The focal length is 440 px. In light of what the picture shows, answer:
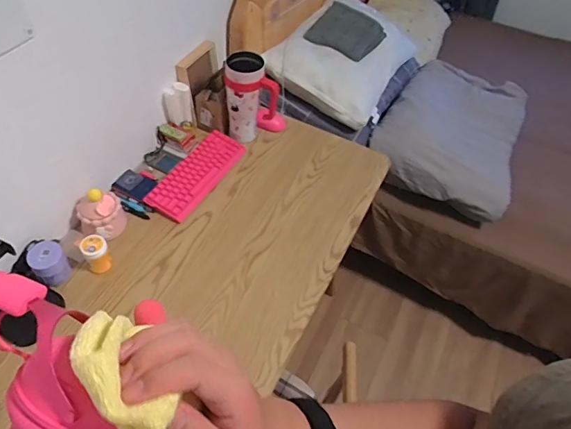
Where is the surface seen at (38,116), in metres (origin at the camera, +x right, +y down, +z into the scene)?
(-0.565, -0.223, 0.963)

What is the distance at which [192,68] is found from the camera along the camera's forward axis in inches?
46.16

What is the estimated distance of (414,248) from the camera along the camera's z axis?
150.5 centimetres

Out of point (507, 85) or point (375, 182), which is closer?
point (375, 182)

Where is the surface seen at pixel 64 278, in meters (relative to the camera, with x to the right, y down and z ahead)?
(-0.465, 0.135, 0.889)

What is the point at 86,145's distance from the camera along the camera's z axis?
3.428 feet

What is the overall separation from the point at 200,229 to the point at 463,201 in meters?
0.800

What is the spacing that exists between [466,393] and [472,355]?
0.457 feet

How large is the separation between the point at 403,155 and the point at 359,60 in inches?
12.43

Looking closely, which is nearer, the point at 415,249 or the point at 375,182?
the point at 375,182

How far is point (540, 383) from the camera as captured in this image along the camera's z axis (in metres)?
0.377

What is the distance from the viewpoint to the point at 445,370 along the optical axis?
5.402 feet

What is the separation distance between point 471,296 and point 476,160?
1.501 ft

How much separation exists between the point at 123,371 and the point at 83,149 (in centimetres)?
91.8

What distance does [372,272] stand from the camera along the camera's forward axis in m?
1.659

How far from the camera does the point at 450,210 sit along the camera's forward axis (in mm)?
1386

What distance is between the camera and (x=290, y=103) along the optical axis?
53.18 inches

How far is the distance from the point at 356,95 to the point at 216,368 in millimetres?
1190

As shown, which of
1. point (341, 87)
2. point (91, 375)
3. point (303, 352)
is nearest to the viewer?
point (91, 375)

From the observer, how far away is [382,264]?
5.294 ft

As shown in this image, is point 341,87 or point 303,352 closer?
point 341,87

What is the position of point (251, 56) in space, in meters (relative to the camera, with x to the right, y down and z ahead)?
(-0.082, -0.381, 1.060)

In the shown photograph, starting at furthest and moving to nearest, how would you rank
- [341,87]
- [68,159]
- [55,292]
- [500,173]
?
[500,173] → [341,87] → [68,159] → [55,292]
